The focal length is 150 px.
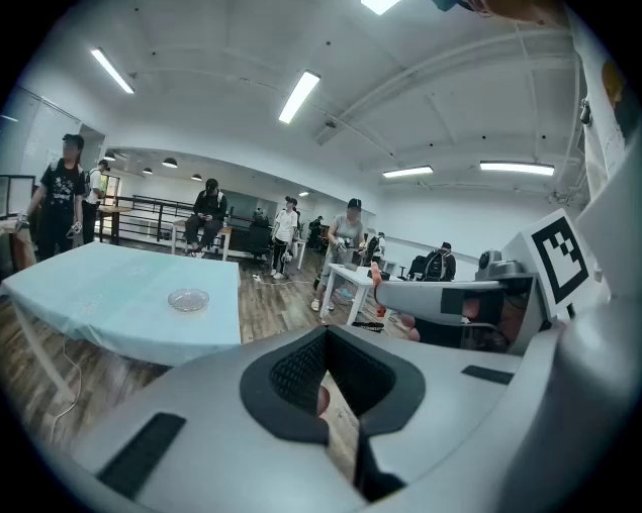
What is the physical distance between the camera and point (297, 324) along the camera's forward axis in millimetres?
1658

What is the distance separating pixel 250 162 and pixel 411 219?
4.585 meters

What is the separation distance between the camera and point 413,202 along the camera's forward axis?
4109 millimetres

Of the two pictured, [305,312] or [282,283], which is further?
[282,283]

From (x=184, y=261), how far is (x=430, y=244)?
15.735 feet

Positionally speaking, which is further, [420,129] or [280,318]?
[420,129]

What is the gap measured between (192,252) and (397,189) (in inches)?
223.54

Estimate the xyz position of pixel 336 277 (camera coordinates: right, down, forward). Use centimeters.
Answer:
(18.7, 25.7, 187.2)

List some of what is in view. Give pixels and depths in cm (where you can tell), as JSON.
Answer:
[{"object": "blue table", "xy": [109, 296]}, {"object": "plate", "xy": [187, 300], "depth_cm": 45.6}, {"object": "shrimp", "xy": [376, 274]}]

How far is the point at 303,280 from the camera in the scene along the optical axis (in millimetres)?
3073

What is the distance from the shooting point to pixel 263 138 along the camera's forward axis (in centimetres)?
280.7

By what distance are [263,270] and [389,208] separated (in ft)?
14.425

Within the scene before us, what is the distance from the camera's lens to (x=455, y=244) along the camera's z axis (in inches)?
120.99

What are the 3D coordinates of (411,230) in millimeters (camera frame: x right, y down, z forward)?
(2710, -766, 4136)

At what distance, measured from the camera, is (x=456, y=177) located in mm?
2750

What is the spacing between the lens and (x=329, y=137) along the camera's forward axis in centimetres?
303.7

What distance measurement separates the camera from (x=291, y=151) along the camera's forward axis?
126.30 inches

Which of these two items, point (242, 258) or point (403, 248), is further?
point (403, 248)
